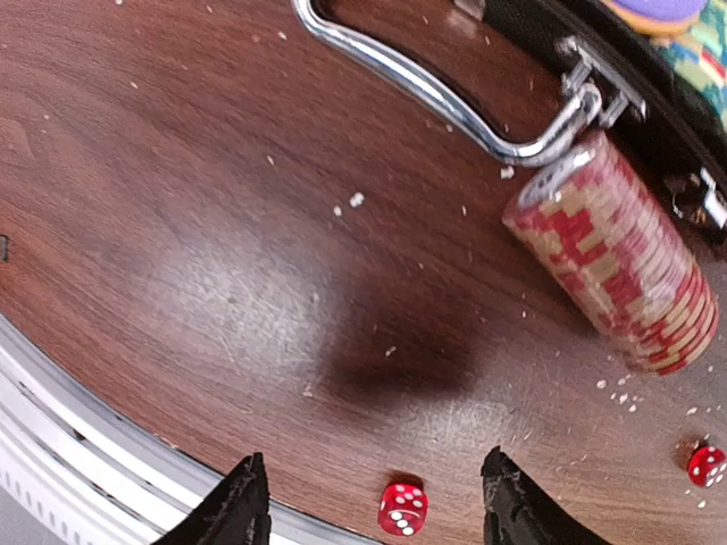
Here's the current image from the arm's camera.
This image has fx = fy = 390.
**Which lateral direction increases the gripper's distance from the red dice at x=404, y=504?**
left

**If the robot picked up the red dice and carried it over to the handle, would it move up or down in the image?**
up

